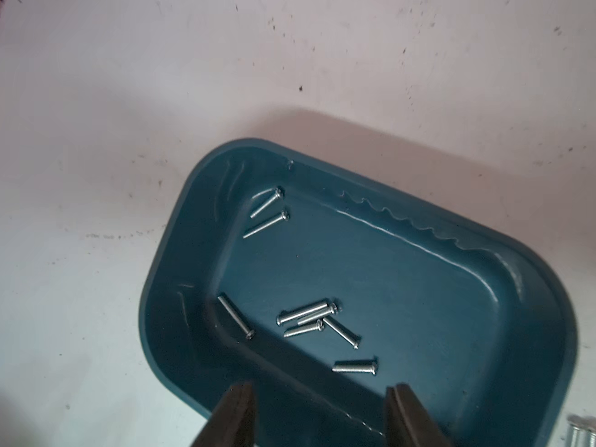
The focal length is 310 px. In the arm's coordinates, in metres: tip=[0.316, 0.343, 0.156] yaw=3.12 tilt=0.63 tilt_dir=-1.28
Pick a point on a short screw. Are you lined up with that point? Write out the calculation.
Short screw: pixel (222, 299)
Spot straight below the gripper: (368, 326)
Offset right in the image: about -0.122 m
Offset up in the image: about 0.015 m
Image right, in the arm's axes = (cos(yaw), sin(yaw)) = (cos(3.12), sin(3.12)) = (-1.000, 0.022)
Image up, in the arm's axes = (-sin(yaw), cos(yaw)) = (-0.022, -1.000)
Move = offset right * image right + offset up * image up = -0.122 * (-1.000, 0.022) + 0.015 * (-0.022, -1.000) = (0.122, -0.018) m
Goal = tip + move = (0.316, 0.343) + (0.122, -0.018) = (0.438, 0.325) m
Length of the move = sqrt(0.122^2 + (-0.018)^2) = 0.123 m
Lined up (within 0.02 m)? 0.123 >= 0.02, so no
